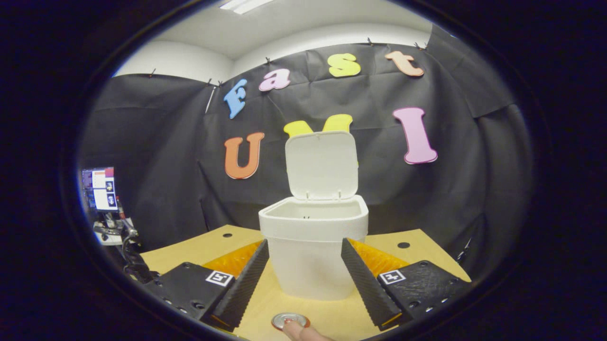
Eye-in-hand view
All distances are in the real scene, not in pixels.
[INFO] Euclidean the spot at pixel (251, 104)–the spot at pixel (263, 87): 162 mm.
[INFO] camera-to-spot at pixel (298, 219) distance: 228 mm.
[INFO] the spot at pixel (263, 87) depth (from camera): 840 mm.
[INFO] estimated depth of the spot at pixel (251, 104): 873 mm.
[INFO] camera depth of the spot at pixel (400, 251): 432 mm.
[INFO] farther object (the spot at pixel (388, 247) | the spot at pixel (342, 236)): The spot at pixel (388, 247).
